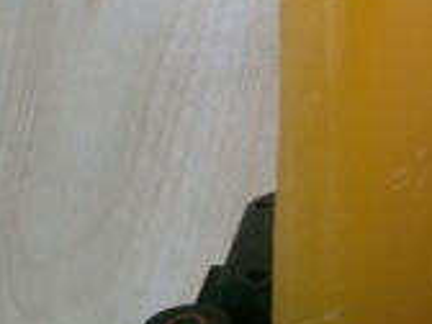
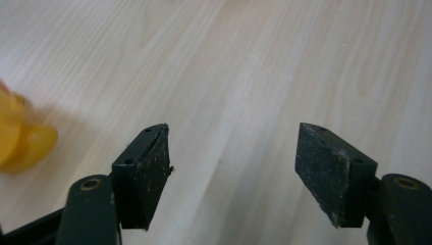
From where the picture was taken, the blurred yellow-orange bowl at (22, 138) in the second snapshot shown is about sixteen centimetres away.
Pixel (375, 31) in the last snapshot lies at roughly seventeen centimetres from the camera.
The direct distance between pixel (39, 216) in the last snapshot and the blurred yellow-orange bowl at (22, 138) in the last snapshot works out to six centimetres.
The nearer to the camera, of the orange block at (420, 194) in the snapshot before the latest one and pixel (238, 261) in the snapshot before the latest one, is the orange block at (420, 194) in the snapshot before the latest one.
